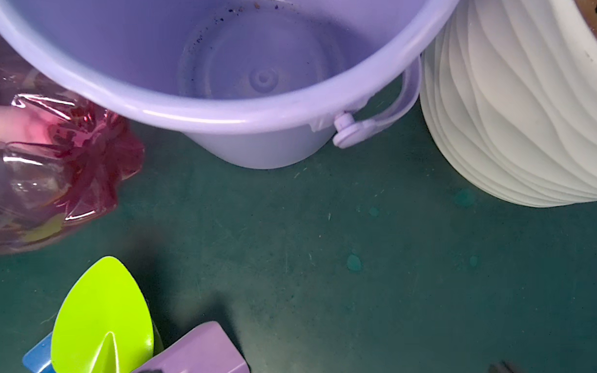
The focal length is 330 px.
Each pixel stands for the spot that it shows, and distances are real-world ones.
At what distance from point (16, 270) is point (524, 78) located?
0.381 m

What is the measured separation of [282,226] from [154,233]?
4.34 inches

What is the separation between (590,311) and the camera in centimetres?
28.3

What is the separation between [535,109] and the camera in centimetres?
16.9

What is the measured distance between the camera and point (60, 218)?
0.218 m

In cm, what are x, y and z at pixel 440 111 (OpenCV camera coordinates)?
(11.0, -5.3, 25.3)

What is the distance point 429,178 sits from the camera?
302 millimetres

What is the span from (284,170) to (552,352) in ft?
0.927

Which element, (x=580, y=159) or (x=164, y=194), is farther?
(x=164, y=194)

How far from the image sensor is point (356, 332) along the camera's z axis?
27.4 cm

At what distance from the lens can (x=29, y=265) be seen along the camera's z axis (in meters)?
0.276

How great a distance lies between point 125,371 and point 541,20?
0.333 metres

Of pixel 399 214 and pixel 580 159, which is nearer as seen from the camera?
pixel 580 159

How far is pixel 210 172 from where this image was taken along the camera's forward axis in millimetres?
296

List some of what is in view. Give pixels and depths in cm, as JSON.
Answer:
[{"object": "table", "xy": [374, 285], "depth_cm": 28.2}]

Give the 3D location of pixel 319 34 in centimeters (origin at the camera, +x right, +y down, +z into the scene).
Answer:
(2.1, -13.3, 32.0)

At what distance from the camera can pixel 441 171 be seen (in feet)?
0.996

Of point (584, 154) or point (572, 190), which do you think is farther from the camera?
point (572, 190)
